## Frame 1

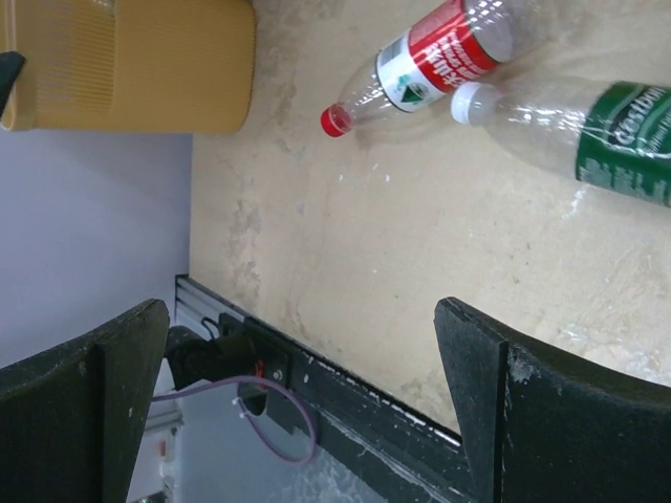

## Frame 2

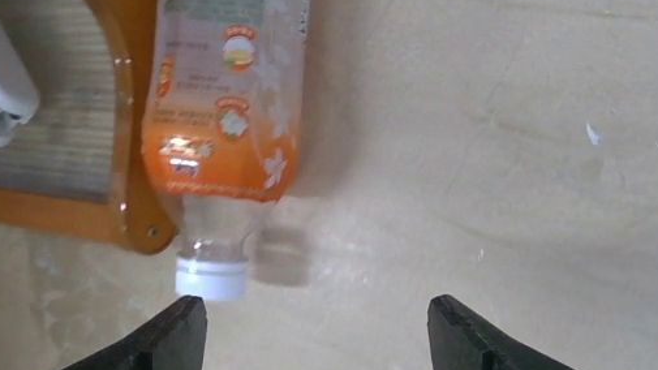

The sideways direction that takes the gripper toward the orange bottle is left.
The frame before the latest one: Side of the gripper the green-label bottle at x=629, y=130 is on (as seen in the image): right
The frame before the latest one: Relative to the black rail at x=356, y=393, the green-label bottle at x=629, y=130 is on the right in the image.
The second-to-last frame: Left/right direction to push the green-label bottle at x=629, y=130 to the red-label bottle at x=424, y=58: left.
